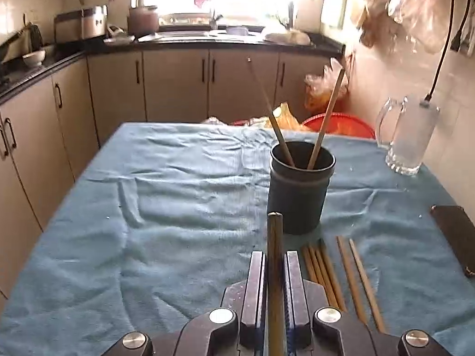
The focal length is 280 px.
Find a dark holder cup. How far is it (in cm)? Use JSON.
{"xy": [300, 193], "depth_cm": 34.3}
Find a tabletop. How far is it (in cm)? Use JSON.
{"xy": [167, 230], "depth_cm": 35.6}
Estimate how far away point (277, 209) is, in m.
0.371
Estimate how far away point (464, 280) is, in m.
0.337
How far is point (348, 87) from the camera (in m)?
1.360
